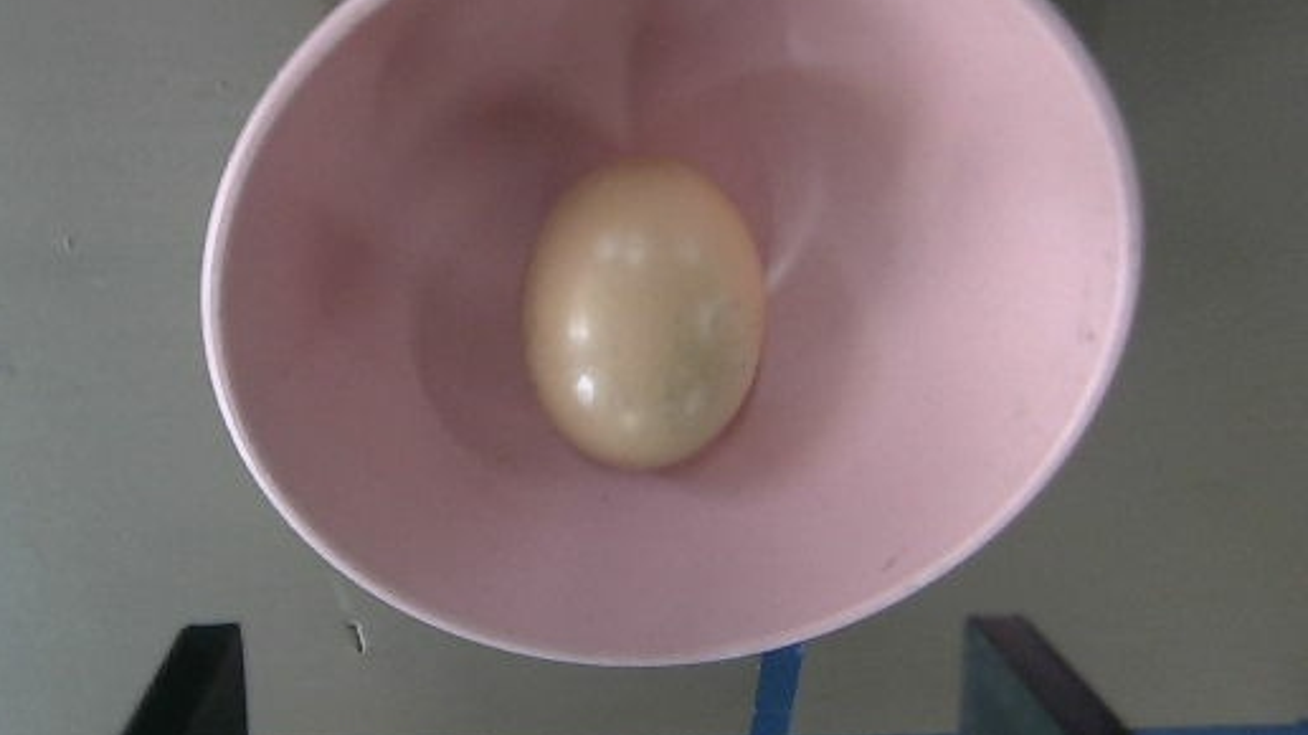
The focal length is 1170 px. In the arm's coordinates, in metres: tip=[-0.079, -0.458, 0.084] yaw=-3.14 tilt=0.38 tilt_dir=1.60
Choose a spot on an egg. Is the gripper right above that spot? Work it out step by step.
Egg: pixel (645, 313)
Where the gripper would land: (571, 428)
Offset right in the image ≈ 0.012 m
Offset up in the image ≈ 0.023 m
Image right, in the arm's axes = (cos(yaw), sin(yaw)) = (cos(-3.14), sin(-3.14)) = (-1.000, -0.002)
Image up, in the arm's axes = (-sin(yaw), cos(yaw)) = (0.002, -1.000)
Move = offset right × image right + offset up × image up = 0.012 × (-1.000, -0.002) + 0.023 × (0.002, -1.000) = (-0.012, -0.023) m
New position = tip + move = (-0.079, -0.458) + (-0.012, -0.023) = (-0.091, -0.481) m
Length of the move = √((-0.012)² + (-0.023)²) = 0.026 m
Lined up (within 0.02 m)? 0.026 ≥ 0.02, so no
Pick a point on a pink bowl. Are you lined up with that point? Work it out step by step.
Pink bowl: pixel (348, 249)
Where the gripper would land: (571, 428)
Offset right in the image ≈ -0.038 m
Offset up in the image ≈ 0.030 m
Image right, in the arm's axes = (cos(yaw), sin(yaw)) = (cos(-3.14), sin(-3.14)) = (-1.000, -0.002)
Image up, in the arm's axes = (-sin(yaw), cos(yaw)) = (0.002, -1.000)
Move = offset right × image right + offset up × image up = -0.038 × (-1.000, -0.002) + 0.030 × (0.002, -1.000) = (0.038, -0.030) m
New position = tip + move = (-0.079, -0.458) + (0.038, -0.030) = (-0.041, -0.488) m
Length of the move = √(0.038² + (-0.030)²) = 0.048 m
Lined up (within 0.02 m)? 0.048 ≥ 0.02, so no
